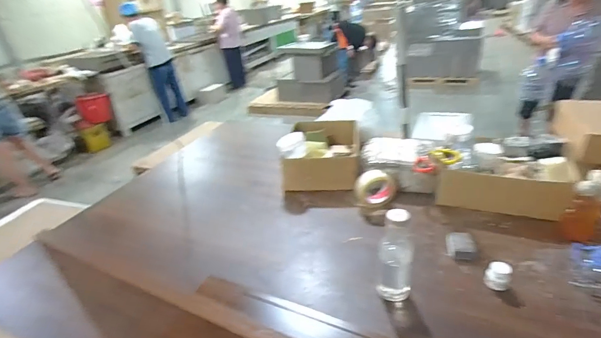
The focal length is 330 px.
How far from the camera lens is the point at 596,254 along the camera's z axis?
2.208 feet

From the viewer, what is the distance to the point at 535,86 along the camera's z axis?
2.362 metres

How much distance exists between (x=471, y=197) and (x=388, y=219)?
407 millimetres

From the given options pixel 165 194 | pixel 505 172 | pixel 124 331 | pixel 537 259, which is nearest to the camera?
pixel 124 331

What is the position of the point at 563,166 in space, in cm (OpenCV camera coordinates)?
(64.1, -0.6, 80.1)

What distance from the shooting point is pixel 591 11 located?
2042 millimetres

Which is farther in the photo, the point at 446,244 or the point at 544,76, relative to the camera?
the point at 544,76

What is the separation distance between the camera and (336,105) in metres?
1.361

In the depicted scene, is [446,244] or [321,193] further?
[321,193]

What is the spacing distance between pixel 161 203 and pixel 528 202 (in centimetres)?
105.0

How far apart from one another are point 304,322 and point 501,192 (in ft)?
1.970

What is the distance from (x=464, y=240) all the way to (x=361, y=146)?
1.410ft

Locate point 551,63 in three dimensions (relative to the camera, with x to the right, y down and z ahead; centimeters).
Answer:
(164.8, -69.3, 216.1)

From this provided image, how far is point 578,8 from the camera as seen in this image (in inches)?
80.50

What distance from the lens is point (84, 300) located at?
48.4cm

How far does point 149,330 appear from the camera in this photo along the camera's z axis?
565 millimetres

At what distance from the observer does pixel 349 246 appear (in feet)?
2.783

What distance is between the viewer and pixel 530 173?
90.6cm

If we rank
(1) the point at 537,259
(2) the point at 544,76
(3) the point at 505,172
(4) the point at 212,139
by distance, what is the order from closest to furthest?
1. (1) the point at 537,259
2. (3) the point at 505,172
3. (4) the point at 212,139
4. (2) the point at 544,76

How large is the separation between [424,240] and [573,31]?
2.117 metres

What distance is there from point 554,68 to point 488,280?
84.36 inches

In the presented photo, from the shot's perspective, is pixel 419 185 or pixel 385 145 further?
pixel 385 145

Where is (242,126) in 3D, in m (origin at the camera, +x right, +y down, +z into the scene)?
(-0.337, -0.244, 1.904)
